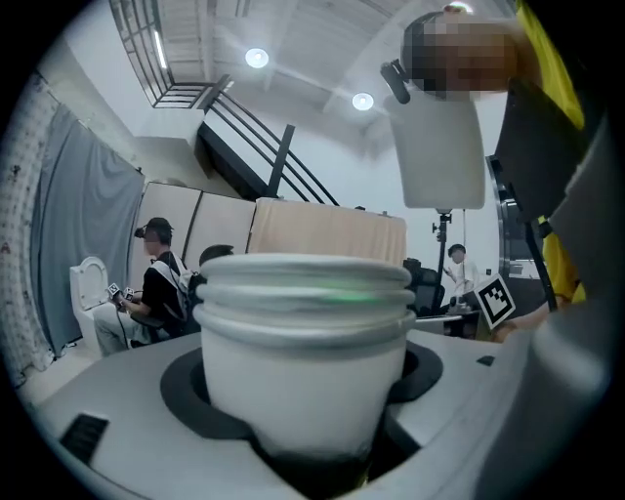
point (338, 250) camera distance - 1.58 m
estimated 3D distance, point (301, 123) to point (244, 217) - 3.40 m
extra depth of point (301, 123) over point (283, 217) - 1.59 m
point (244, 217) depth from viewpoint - 1.70 m
